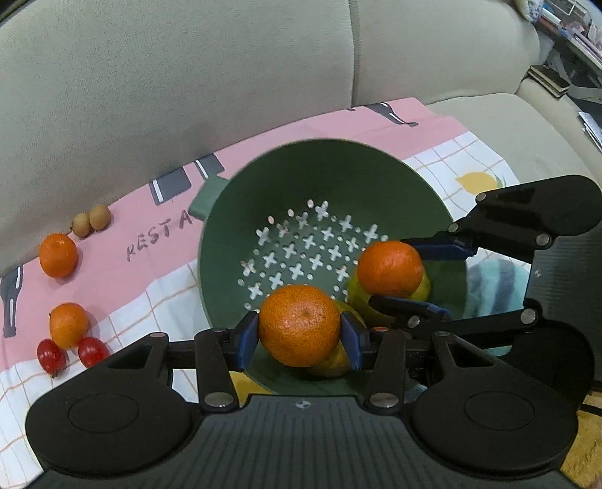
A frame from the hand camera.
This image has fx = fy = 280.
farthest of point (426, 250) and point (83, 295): Point (83, 295).
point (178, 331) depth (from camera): 20.0 cm.
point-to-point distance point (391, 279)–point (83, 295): 27.4 cm.
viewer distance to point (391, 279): 16.3 cm.
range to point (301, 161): 21.4 cm.
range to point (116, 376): 5.8 cm.
